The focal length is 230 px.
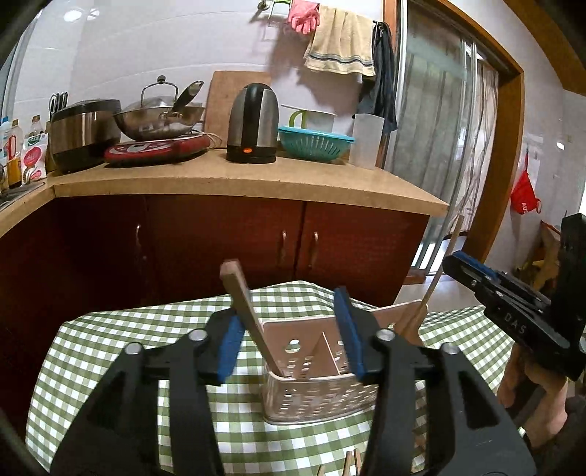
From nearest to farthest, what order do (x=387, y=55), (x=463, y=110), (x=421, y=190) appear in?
(x=421, y=190)
(x=387, y=55)
(x=463, y=110)

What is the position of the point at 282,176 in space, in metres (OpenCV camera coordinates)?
(-0.022, -0.130, 0.481)

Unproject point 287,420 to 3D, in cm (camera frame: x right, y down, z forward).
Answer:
(-0.6, 21.5, 19.9)

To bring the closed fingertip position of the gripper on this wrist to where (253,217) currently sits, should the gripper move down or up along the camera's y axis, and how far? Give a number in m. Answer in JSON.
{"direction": "up", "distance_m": 0.076}

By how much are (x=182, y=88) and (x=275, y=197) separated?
78.1 centimetres

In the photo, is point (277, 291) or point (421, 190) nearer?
point (277, 291)

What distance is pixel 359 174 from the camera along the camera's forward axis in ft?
2.11

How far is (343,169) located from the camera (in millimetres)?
696

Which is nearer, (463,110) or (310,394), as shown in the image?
(310,394)

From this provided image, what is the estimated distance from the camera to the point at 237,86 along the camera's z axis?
0.76m

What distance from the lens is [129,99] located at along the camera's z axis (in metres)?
0.70

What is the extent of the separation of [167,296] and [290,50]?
105.6 centimetres

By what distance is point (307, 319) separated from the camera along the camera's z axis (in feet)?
0.63

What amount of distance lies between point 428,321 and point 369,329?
1.429 ft

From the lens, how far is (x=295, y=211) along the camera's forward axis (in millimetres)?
492

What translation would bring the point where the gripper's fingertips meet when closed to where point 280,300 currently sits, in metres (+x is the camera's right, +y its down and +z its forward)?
(-0.024, 0.091, 0.301)

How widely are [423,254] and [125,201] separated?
1.81m

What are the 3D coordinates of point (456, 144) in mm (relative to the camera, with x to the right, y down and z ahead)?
(1130, -631, 1161)

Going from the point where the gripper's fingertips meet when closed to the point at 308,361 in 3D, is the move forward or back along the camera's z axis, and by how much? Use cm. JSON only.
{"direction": "forward", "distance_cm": 9.2}

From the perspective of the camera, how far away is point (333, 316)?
0.20 metres

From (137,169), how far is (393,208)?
2.108 feet

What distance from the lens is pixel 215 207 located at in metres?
0.46

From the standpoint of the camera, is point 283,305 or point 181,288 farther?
point 181,288

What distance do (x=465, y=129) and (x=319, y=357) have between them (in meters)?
1.70

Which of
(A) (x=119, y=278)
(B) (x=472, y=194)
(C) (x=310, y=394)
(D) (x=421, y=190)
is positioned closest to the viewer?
(C) (x=310, y=394)

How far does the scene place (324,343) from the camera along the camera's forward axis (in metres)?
0.20

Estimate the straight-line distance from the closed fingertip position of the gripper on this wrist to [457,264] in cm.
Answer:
14.5
